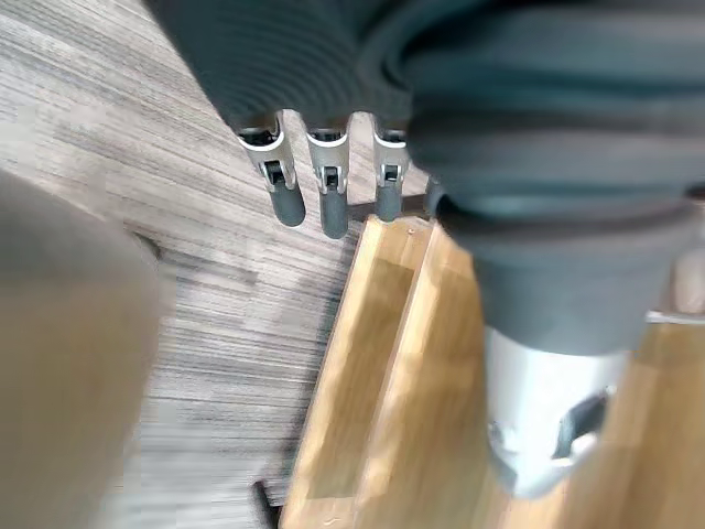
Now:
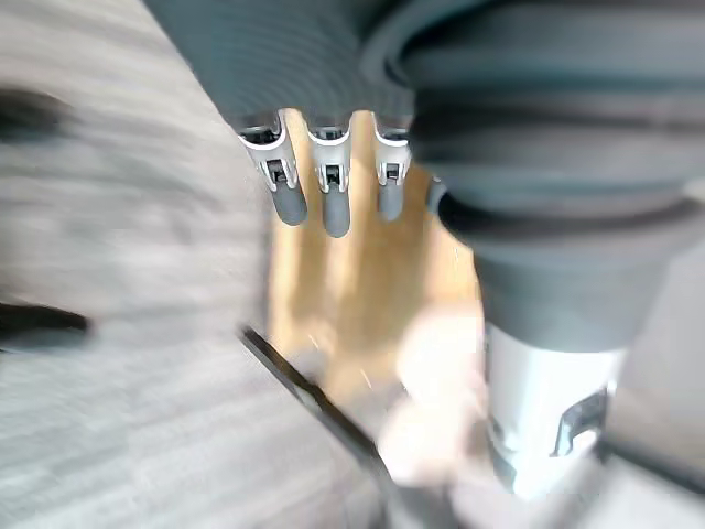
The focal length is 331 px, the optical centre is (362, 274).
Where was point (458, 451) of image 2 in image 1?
out of view
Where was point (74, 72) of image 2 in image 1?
[170, 215]
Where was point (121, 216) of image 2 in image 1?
[170, 341]
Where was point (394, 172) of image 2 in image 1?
on the gripper
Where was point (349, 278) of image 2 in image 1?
[379, 473]
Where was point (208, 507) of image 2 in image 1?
out of view
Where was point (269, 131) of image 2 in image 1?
on the gripper
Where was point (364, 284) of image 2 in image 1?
[394, 484]
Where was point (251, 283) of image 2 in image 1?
[276, 419]
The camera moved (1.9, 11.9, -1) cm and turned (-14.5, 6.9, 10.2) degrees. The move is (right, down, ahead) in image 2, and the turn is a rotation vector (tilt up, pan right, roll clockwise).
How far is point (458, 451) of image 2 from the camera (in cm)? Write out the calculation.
Match in image 1: out of view, so can't triangulate
Depth by eye ≈ 32.5 cm
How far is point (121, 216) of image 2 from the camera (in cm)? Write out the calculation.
Match in image 1: (170, 341)
Lens distortion: small
Without the rotation = (170, 341) rotated by (14.5, -6.9, -10.2) degrees = (129, 297)
Parallax in y = 297 - 216 = 81 px
Pixels from centre = 297 - 274 = 23 px
Depth = (focal length × move down - pixels from centre × move ahead) / parallax = (331 × 11.9 - 23 × (-1)) / 81 = (3938.9 - (-23)) / 81 = 3961.9 / 81 = 48.9 cm
